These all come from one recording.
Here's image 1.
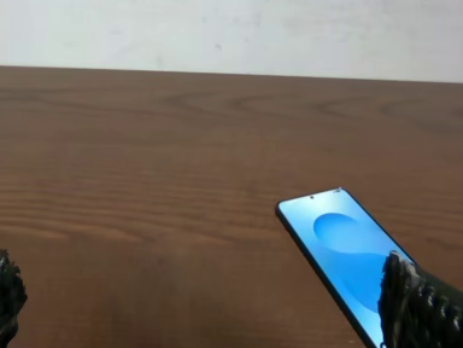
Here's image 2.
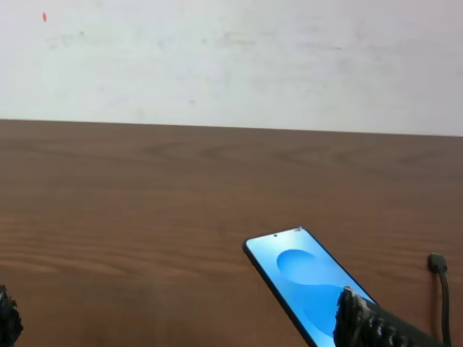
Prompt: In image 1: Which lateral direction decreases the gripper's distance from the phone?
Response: Right

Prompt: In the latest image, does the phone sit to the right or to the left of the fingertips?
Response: Right

